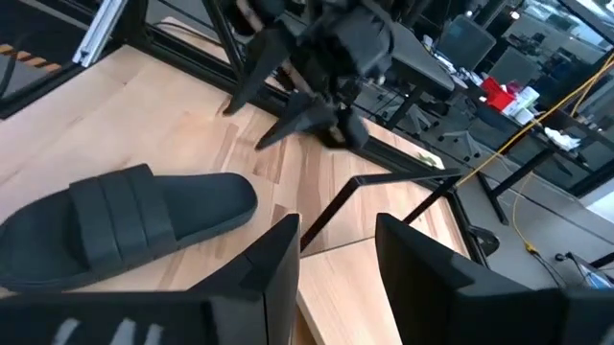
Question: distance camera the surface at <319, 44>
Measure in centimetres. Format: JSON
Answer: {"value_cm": 27.3}

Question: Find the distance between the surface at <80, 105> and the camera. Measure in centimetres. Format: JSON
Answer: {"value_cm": 39.5}

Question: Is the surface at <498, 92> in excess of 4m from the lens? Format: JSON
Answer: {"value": false}

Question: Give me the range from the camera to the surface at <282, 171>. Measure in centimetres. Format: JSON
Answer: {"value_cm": 50.4}

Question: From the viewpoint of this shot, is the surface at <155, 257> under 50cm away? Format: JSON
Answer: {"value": true}

